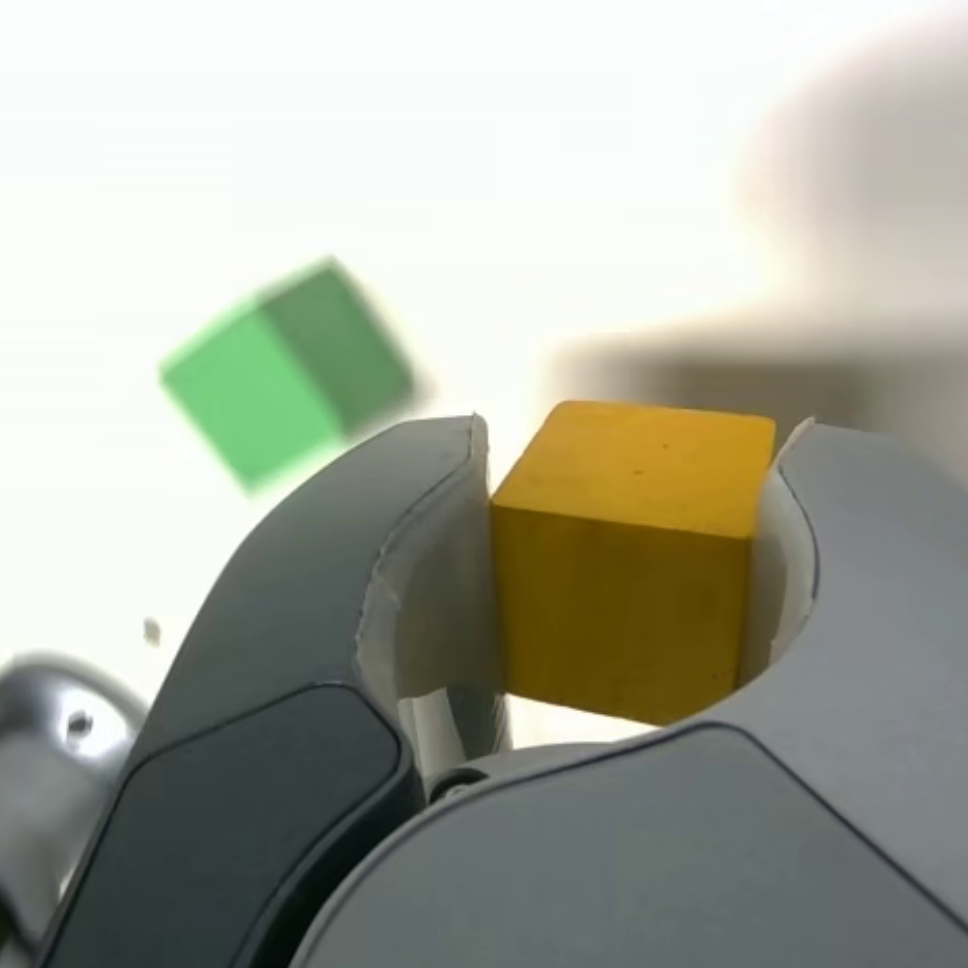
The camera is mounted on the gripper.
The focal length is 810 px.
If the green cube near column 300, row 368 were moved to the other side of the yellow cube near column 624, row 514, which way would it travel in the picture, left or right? right
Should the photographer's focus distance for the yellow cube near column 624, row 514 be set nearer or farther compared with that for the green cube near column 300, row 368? nearer
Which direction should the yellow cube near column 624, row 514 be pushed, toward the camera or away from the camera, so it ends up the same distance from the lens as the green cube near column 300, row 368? away from the camera
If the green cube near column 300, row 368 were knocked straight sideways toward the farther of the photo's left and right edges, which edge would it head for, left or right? right
